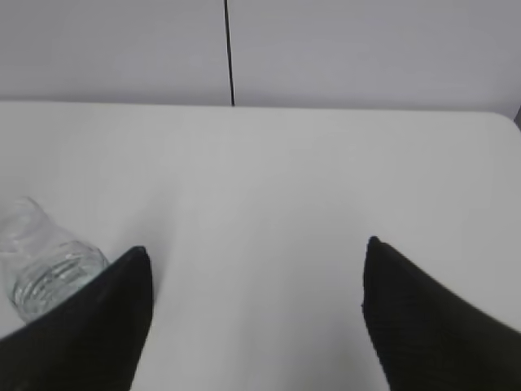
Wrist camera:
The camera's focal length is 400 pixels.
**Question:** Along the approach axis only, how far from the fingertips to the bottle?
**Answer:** 100 mm.

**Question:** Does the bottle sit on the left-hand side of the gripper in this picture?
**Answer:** Yes.

